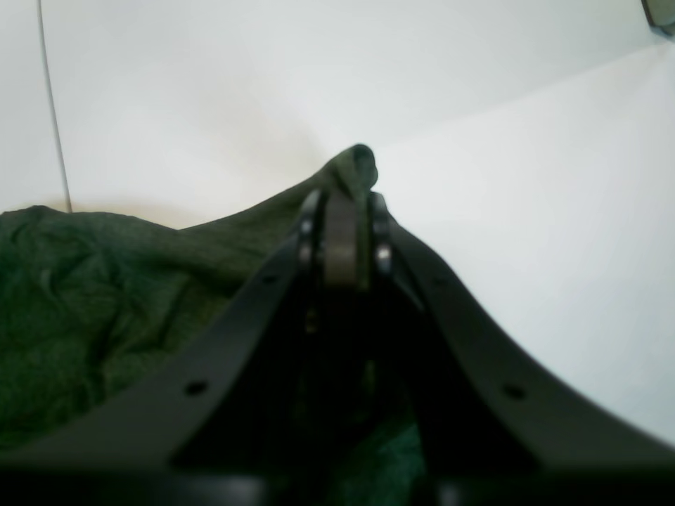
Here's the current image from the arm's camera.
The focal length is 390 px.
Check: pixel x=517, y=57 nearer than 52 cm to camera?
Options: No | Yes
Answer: Yes
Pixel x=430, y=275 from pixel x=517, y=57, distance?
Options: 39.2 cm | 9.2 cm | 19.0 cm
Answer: 19.0 cm
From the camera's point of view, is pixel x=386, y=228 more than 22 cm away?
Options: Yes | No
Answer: No
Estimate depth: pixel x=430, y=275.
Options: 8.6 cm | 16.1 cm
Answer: 8.6 cm
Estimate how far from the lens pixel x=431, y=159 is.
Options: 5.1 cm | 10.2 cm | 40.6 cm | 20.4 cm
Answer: 20.4 cm
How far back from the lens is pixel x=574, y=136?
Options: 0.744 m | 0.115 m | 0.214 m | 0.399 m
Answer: 0.214 m
